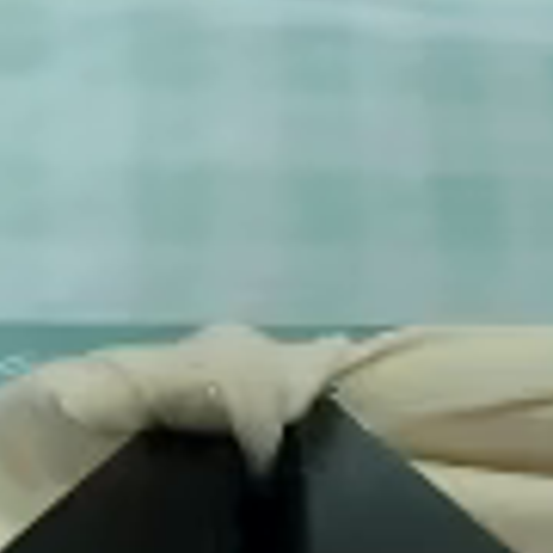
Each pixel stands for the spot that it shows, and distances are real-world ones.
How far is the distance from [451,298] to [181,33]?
0.597ft

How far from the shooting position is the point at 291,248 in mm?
691

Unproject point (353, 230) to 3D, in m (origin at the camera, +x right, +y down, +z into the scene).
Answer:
(0.037, -0.022, 0.705)

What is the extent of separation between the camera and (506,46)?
2.510ft

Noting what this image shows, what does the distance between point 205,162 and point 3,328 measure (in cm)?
12.6

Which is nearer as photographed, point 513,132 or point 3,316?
point 3,316

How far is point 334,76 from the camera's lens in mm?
726

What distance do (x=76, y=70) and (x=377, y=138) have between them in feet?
0.50

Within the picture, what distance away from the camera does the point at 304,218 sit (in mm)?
698

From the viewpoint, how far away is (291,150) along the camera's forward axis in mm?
706

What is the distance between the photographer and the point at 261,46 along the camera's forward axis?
717 mm

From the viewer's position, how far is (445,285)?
713 millimetres

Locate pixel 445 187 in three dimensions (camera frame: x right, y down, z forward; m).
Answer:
(0.083, -0.044, 0.729)

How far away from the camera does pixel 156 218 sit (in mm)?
673

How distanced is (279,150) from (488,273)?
0.12 meters

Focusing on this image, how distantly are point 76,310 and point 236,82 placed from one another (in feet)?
0.46

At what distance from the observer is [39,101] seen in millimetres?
671

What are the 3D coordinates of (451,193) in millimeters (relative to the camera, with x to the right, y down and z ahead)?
(87, -41, 729)

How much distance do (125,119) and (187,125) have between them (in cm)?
3.0
